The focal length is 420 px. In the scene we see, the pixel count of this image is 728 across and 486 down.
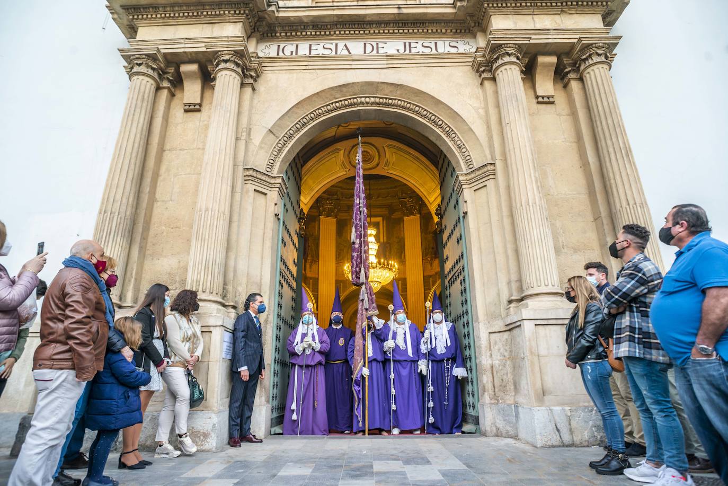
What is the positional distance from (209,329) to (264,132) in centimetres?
355

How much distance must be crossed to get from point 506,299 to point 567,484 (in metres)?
3.27

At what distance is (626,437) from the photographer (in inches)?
186

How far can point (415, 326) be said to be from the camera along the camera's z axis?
7.44 meters

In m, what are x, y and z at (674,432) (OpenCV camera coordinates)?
(2.13, 1.29, 2.88)

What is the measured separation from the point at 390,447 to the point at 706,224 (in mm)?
3777

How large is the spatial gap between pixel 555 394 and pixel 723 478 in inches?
113

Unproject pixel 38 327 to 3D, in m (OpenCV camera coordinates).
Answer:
(-4.42, 1.14, 5.72)

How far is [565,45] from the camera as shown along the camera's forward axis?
7.16 m

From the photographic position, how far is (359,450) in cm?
463

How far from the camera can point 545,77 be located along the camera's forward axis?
7.39 m

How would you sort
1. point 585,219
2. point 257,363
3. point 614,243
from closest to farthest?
point 614,243 → point 257,363 → point 585,219

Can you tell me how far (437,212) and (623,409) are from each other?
19.3 ft

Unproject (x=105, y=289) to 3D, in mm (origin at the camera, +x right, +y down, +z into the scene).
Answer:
(-2131, 384, 3471)

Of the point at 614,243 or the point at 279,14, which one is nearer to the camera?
the point at 614,243

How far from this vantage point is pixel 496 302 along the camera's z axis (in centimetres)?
639

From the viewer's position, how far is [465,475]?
3398mm

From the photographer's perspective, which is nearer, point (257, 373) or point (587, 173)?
point (257, 373)

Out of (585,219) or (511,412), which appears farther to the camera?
(585,219)

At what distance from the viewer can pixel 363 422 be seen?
6863mm

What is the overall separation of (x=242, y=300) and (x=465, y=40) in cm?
610

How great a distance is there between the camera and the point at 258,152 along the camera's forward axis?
718cm

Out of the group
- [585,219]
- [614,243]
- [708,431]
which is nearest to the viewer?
[708,431]
